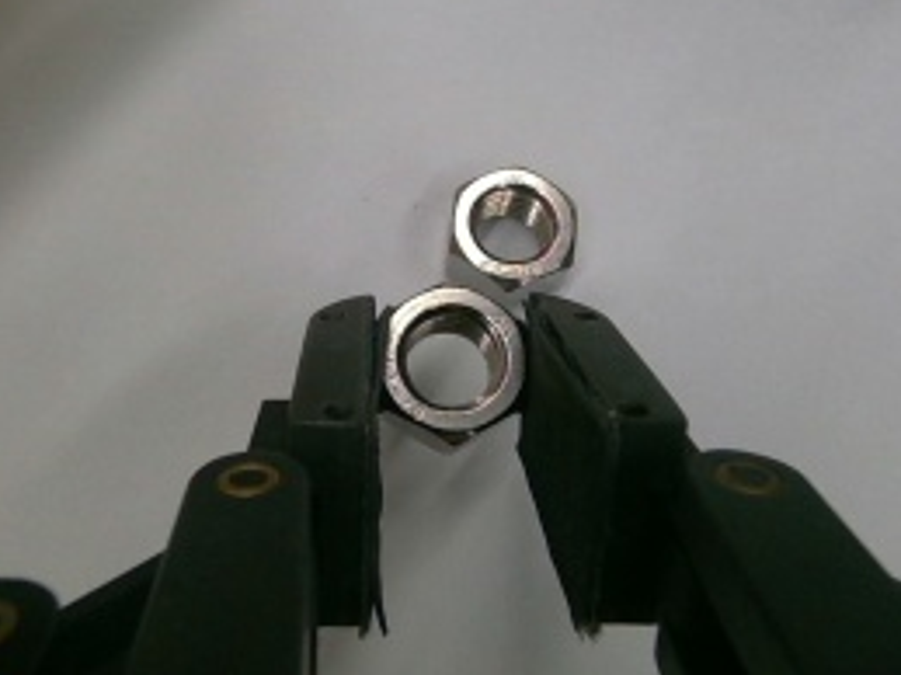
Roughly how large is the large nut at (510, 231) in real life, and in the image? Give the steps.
Physical size ≈ 2.1 cm
Edges: (453, 231), (575, 231)
Size in the image = 575 - 453 = 122 px
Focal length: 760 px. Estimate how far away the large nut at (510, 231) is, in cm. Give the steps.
Depth = focal length · physical size / size in the image = 760 · 2.1 / 122 = 13.1 cm
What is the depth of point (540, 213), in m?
0.131
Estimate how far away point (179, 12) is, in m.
0.152
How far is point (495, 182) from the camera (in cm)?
13.0
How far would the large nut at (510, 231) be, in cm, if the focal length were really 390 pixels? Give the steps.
Depth = focal length · physical size / size in the image = 390 · 2.1 / 122 = 6.7 cm
